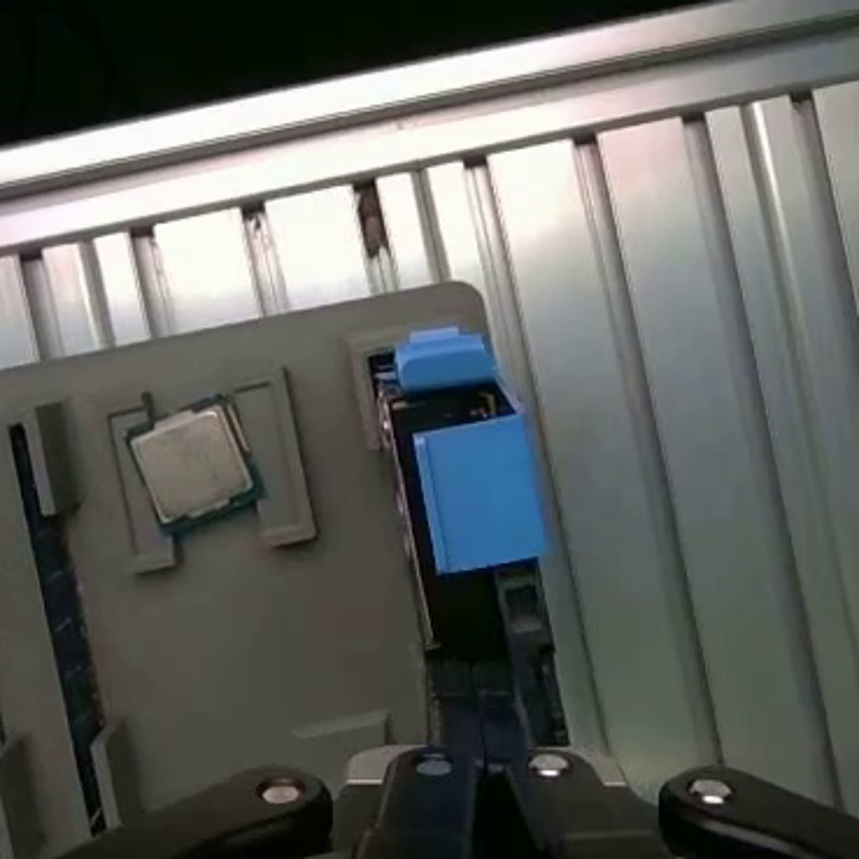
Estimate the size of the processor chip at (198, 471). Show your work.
Actual size ≈ 3.7 cm
Edge pixels: (175, 412), (216, 516)
Apparent size = √((216 − 175)² + (516 − 412)²) = 112 px
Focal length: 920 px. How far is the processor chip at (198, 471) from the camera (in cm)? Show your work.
Depth = focal length × actual size ÷ apparent size = 920 × 3.7 ÷ 112 = 30.4 cm
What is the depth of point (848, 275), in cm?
32.7
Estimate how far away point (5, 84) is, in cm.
107.6
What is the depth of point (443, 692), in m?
0.146
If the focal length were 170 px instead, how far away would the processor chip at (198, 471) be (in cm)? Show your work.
Depth = focal length × actual size ÷ apparent size = 170 × 3.7 ÷ 112 = 5.6 cm
